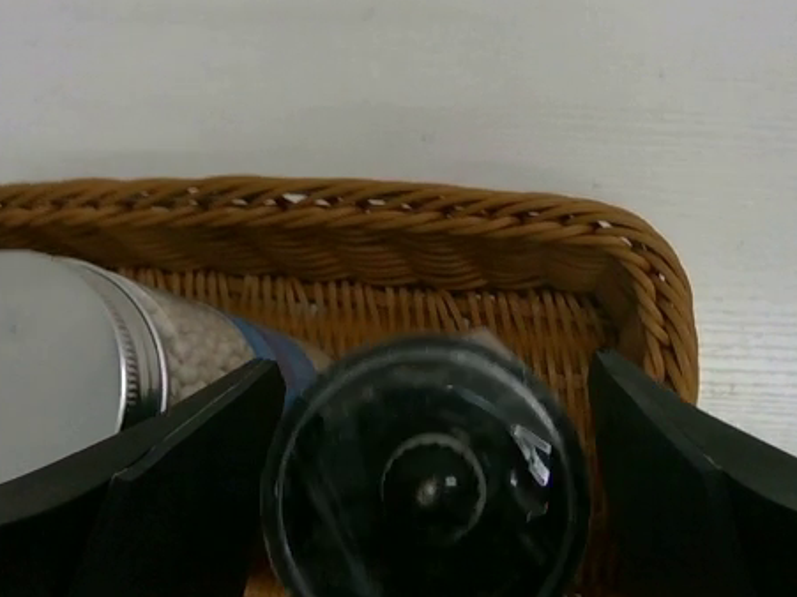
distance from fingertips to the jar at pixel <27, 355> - 7.8 cm.
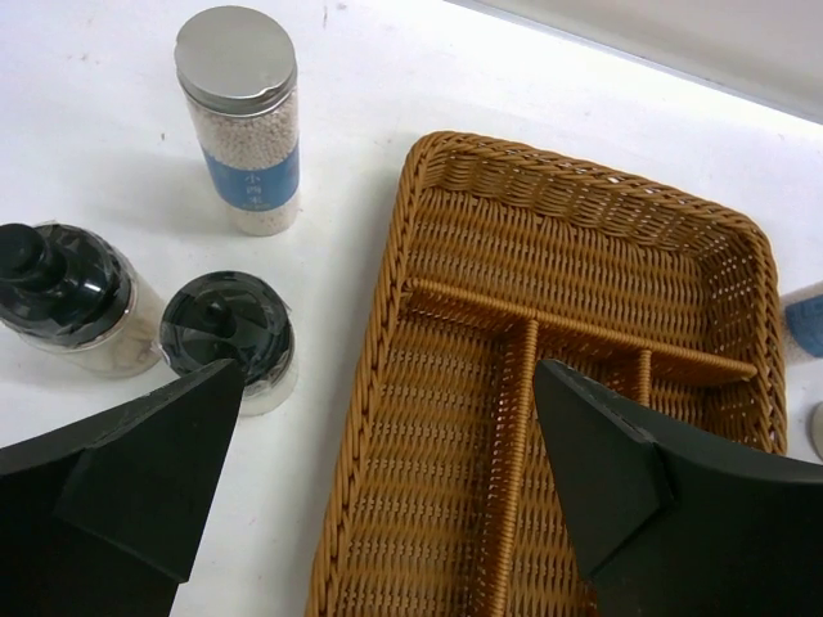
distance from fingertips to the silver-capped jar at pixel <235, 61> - 18.6 cm.
